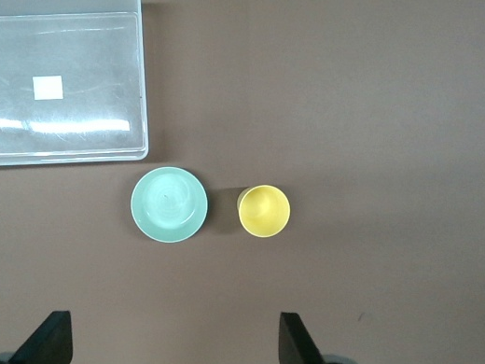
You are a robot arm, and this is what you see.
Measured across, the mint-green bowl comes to 0.122 metres.
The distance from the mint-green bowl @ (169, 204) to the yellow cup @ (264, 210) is 0.157 metres.
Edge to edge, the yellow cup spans 0.083 metres.
